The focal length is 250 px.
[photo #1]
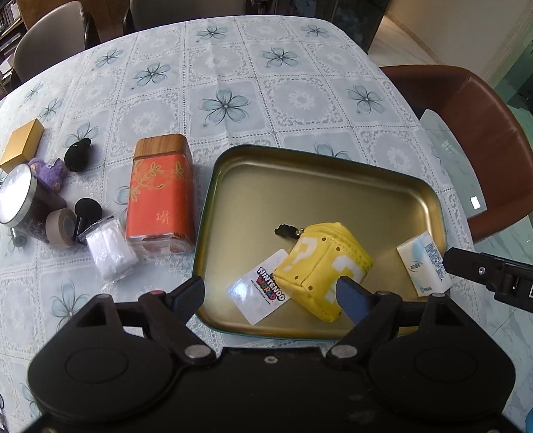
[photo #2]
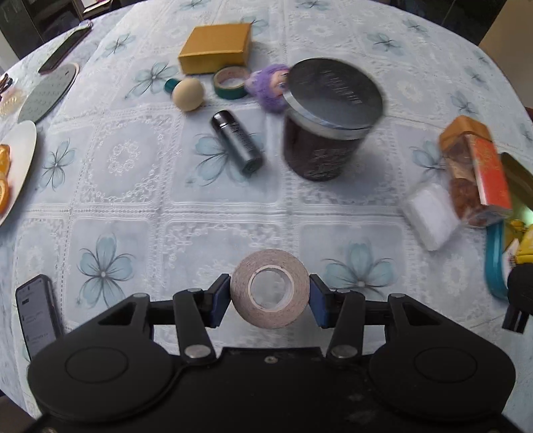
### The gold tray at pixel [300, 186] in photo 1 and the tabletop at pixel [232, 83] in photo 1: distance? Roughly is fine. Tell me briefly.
~220 millimetres

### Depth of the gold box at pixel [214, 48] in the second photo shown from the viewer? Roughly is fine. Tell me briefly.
256 millimetres or so.

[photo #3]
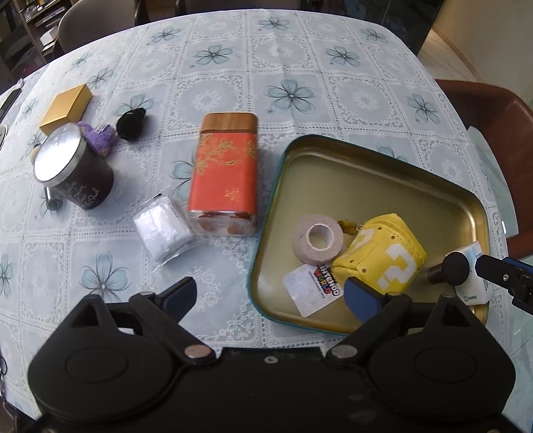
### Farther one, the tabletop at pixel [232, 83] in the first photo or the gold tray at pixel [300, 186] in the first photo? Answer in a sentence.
The tabletop is more distant.

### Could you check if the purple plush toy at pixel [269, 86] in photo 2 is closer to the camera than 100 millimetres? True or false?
False.

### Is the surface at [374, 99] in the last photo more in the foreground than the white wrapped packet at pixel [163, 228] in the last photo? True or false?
False.

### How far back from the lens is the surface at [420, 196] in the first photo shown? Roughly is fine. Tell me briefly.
314 millimetres.

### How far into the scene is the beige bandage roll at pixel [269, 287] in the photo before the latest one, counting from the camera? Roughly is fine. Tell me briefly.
Somewhere near 207 millimetres.

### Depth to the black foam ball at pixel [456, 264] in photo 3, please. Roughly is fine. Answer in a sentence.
The camera is 212 millimetres from the black foam ball at pixel [456, 264] in photo 3.

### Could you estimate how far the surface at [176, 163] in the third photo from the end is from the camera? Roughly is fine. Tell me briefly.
Estimated at 237 millimetres.

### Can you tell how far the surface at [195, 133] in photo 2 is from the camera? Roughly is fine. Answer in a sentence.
It's about 256 millimetres away.

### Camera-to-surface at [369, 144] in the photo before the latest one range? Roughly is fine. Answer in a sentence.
The camera is 257 millimetres from the surface at [369, 144] in the photo before the latest one.

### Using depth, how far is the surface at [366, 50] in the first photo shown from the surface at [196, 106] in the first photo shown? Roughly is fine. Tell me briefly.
About 2069 millimetres apart.

